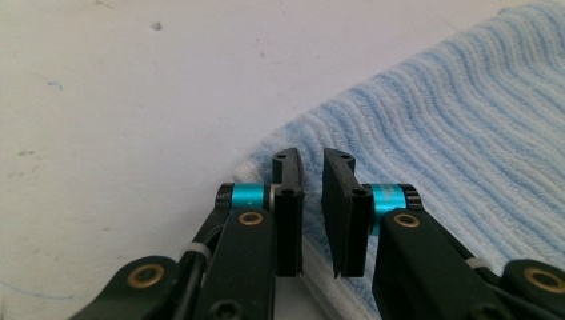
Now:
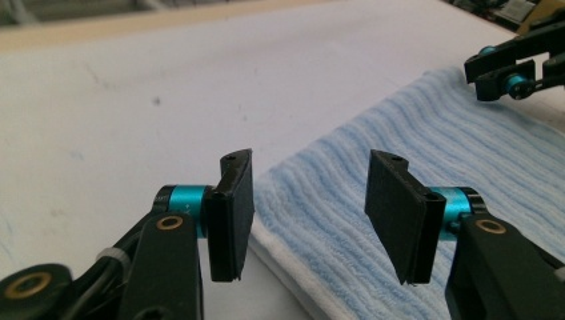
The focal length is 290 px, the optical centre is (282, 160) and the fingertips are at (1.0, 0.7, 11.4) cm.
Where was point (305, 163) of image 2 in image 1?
[333, 119]
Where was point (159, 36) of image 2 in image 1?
out of view
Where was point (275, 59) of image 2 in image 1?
out of view
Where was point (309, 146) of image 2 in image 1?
[340, 96]
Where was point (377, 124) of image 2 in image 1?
[429, 74]
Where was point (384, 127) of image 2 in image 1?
[437, 78]
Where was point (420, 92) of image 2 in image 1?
[492, 34]
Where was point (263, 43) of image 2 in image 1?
out of view
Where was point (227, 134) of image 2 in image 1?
[239, 73]
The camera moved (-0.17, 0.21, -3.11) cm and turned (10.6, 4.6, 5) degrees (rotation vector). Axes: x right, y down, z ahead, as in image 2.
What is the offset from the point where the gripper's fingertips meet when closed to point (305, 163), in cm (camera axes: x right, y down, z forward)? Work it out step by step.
In image 1: (333, 119)
Lens distortion: small
With the camera's turn undone = (333, 119) rotated by (-10.6, -4.6, -5) degrees = (308, 170)
Shift in y = 170 - 163 = 7 px, too small to triangulate
Depth ≈ 16.1 cm
Right of the camera = (x - centre x) · depth / focal length = (305 - 282) · 16.1 / 290 = 1.3 cm
Down from the camera = (y - centre y) · depth / focal length = (163 - 160) · 16.1 / 290 = 0.2 cm
From the fingertips = (right, down, depth) - fingertips = (1.3, 0.2, 16.1) - (1.0, 0.7, 11.4) = (0.3, -0.5, 4.7) cm
Is that point where the fingertips would close? no
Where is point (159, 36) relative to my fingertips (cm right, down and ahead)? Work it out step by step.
In image 1: out of view, so can't triangulate
Depth ≈ 25.0 cm
Right of the camera = (x - centre x) · depth / focal length = (159 - 282) · 25.0 / 290 = -10.6 cm
Down from the camera = (y - centre y) · depth / focal length = (36 - 160) · 25.0 / 290 = -10.7 cm
From the fingertips = (right, down, depth) - fingertips = (-10.6, -10.7, 25.0) - (1.0, 0.7, 11.4) = (-11.6, -11.4, 13.6) cm
Is that point where the fingertips would close? no
